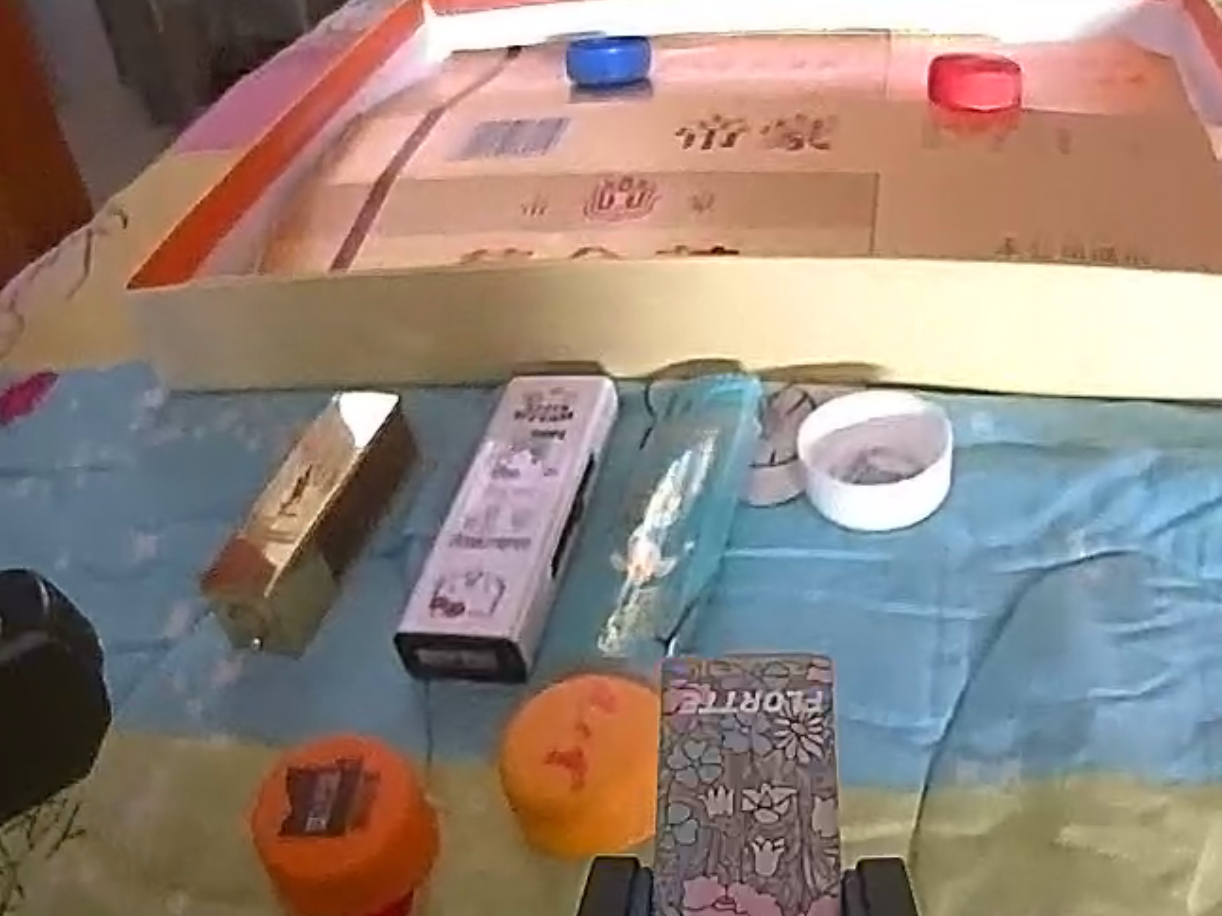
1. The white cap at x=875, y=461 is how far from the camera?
approx. 23.3 cm
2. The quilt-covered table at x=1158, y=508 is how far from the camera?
approx. 22.1 cm
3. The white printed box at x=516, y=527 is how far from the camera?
approx. 22.2 cm
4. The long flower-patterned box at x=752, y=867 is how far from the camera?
approx. 11.7 cm
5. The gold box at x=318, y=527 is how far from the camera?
approx. 22.1 cm
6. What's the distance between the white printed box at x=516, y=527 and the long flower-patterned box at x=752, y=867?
approx. 12.2 cm
